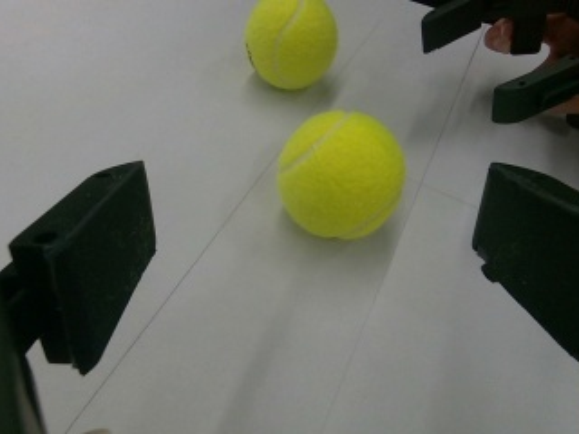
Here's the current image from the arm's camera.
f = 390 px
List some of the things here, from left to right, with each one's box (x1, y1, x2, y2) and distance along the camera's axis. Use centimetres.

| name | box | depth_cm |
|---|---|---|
| yellow tennis ball | [244, 0, 337, 90] | 25.5 |
| yellow tennis ball | [277, 110, 405, 239] | 17.8 |

